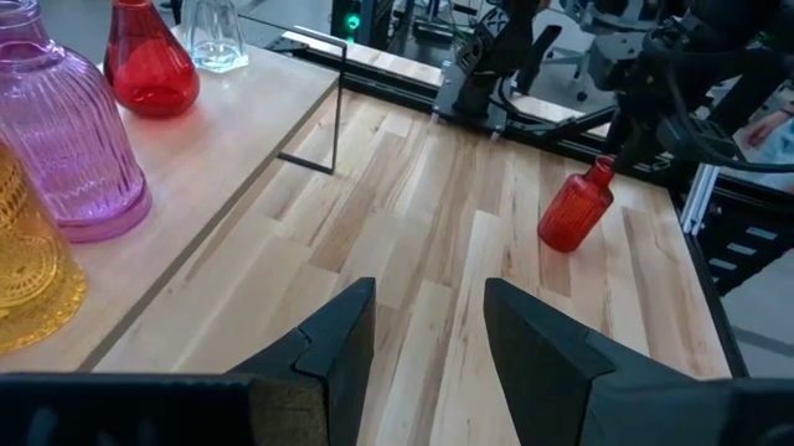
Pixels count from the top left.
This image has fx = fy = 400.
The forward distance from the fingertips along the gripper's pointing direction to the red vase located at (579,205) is 36.6 centimetres.
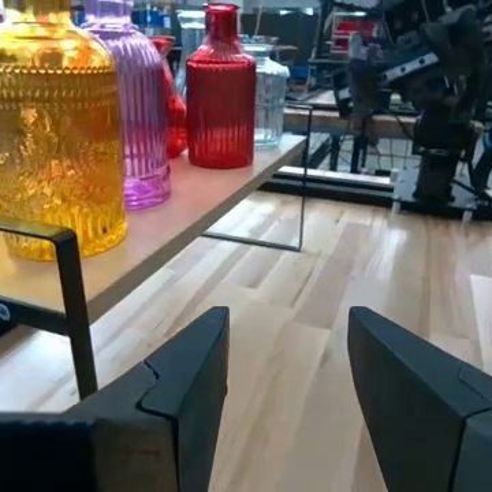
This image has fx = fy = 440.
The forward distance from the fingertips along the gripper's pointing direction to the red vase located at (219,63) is 27.6 centimetres.
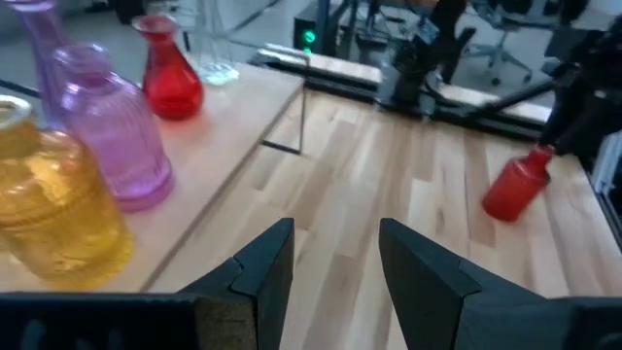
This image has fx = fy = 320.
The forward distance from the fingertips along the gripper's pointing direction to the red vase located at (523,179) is 32.3 centimetres.
